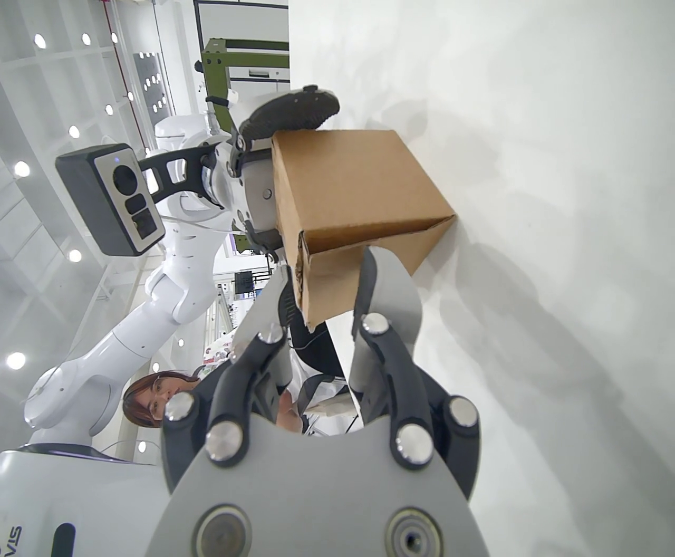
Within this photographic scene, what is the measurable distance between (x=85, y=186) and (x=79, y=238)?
18.101 ft

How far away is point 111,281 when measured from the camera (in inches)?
168.46

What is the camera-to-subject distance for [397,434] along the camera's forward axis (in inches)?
2.25

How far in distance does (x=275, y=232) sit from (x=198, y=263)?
26.0 cm

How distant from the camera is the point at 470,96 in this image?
0.345 ft

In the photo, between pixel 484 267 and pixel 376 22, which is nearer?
pixel 484 267

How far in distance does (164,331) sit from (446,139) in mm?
553

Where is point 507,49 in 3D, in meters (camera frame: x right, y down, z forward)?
(0.062, -0.078, 0.085)

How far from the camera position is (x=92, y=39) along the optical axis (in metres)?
3.751

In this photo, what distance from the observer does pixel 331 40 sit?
23.6cm

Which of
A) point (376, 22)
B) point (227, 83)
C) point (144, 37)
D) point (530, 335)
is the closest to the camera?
point (530, 335)

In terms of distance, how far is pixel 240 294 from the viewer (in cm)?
489.8

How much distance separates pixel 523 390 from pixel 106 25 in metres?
7.342

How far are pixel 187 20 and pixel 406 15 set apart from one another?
605.6cm

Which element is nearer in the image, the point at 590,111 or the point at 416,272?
the point at 590,111

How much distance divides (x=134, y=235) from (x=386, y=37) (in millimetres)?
206

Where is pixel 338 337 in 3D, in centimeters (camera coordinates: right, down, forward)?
(0.4, 12.0, 40.7)

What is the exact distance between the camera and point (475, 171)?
0.109m

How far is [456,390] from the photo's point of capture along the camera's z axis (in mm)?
143

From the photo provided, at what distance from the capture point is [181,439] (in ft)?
0.197

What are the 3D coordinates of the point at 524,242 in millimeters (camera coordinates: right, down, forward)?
(71, -8, 92)

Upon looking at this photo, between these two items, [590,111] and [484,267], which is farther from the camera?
[484,267]

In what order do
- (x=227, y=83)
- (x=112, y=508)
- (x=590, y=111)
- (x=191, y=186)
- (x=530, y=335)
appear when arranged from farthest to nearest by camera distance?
1. (x=227, y=83)
2. (x=112, y=508)
3. (x=191, y=186)
4. (x=530, y=335)
5. (x=590, y=111)
